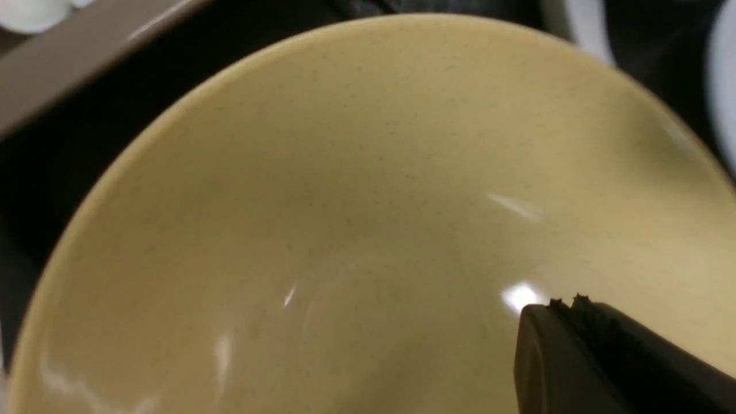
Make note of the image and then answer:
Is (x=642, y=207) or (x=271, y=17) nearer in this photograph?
(x=642, y=207)

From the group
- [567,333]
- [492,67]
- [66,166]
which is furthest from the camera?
[66,166]

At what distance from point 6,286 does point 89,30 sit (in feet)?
0.355

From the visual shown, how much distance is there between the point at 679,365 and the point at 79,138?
217mm

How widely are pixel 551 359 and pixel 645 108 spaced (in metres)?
0.110

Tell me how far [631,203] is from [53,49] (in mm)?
181

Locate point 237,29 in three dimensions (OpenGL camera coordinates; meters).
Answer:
(-0.058, 0.080, -0.227)

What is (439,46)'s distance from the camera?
157mm

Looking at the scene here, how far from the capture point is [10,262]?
19.1 cm

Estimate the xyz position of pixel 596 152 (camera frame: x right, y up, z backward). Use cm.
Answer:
(7.8, 2.1, -18.0)

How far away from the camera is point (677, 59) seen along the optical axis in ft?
0.828

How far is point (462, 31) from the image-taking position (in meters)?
0.155

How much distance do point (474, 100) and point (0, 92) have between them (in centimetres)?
13.2

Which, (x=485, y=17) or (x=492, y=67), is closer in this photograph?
(x=492, y=67)

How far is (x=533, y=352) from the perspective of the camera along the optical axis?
111 mm

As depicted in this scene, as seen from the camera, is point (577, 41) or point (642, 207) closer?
point (642, 207)

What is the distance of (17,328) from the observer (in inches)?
7.05

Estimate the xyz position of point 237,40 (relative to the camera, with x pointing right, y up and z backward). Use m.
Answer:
(-0.058, 0.075, -0.226)

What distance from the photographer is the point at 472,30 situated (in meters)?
0.155

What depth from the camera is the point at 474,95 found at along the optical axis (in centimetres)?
17.2

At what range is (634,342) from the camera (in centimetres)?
9.8

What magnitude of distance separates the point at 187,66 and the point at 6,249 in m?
0.099

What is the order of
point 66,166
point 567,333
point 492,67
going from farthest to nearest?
point 66,166, point 492,67, point 567,333
